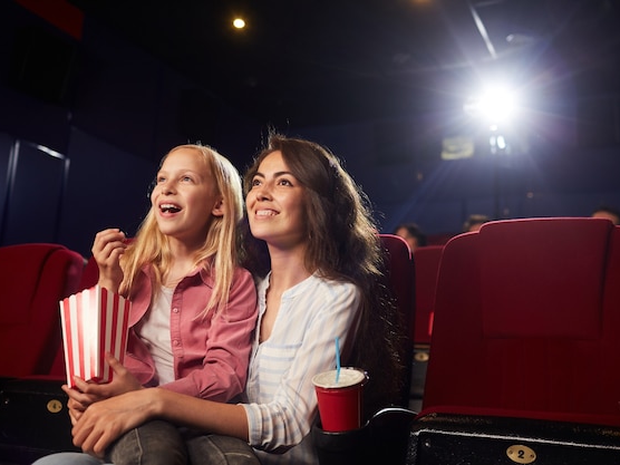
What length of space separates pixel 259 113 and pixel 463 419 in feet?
19.4

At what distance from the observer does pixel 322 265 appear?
1.20 meters

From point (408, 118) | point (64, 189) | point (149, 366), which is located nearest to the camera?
point (149, 366)

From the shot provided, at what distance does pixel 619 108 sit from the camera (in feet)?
19.4

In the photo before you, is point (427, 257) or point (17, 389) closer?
point (17, 389)

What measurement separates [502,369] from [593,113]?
5.61 metres

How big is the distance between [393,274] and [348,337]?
0.72ft

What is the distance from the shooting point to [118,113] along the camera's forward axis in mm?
4627

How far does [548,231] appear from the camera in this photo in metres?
1.23

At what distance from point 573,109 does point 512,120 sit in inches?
24.3

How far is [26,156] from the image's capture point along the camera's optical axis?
3.84 m

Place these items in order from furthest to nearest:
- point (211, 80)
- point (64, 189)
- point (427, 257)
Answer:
1. point (211, 80)
2. point (64, 189)
3. point (427, 257)

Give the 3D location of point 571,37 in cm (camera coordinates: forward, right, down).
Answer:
(477, 213, -159)

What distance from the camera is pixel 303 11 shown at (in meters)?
4.47

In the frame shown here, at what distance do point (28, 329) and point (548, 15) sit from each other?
4219 mm

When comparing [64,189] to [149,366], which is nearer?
[149,366]

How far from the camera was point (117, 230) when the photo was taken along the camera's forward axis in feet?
4.09

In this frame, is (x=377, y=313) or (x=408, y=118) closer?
(x=377, y=313)

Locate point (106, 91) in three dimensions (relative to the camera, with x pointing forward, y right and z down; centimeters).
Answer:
(450, -154, -106)

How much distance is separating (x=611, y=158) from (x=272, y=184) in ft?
18.6

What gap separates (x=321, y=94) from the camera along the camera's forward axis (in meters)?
6.10

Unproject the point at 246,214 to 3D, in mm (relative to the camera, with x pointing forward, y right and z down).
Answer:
(1391, -148, -42)

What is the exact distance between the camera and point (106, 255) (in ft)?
3.90
